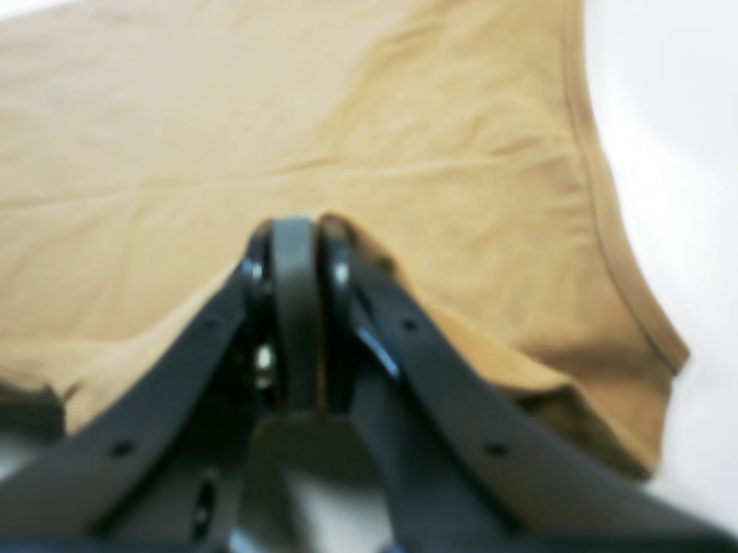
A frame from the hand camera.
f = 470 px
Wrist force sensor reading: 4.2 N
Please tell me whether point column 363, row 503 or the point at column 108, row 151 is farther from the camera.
point at column 108, row 151
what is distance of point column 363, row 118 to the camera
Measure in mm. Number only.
259
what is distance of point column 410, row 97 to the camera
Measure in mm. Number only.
260
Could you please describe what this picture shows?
A dark gripper is in front of a piece of tan fabric that lies on a pale surface.
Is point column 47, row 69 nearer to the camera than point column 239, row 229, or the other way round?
point column 239, row 229
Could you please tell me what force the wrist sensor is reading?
4.2 N
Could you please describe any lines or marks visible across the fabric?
Faint crease lines run across its otherwise plain surface.
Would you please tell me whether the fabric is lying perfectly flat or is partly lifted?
Partly lifted
